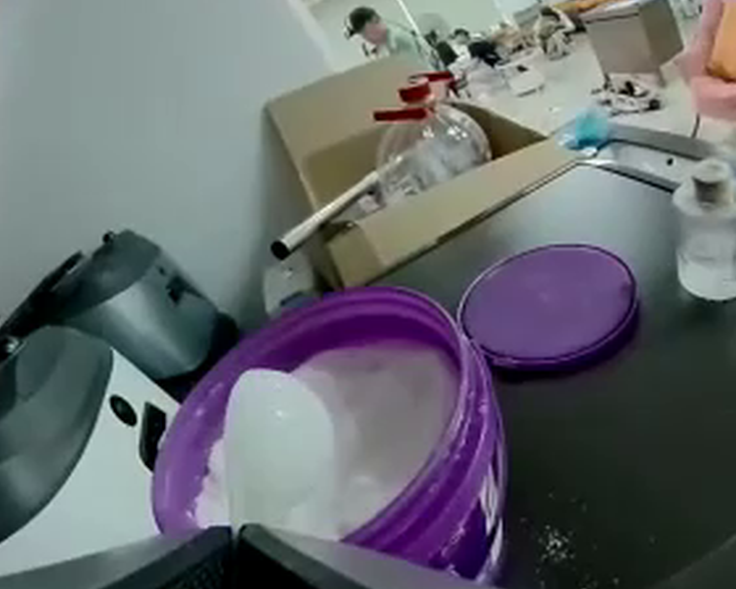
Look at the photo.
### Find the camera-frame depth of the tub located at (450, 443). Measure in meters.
Close to 0.132 meters.

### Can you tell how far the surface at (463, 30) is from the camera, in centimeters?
The surface at (463, 30) sits about 533.3 centimeters away.

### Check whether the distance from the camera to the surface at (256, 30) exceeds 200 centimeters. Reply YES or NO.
NO

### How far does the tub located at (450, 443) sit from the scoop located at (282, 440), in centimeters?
roughly 5.7 centimeters

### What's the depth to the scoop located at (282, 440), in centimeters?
It's 13.0 centimeters away.

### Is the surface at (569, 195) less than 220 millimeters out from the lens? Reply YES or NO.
NO

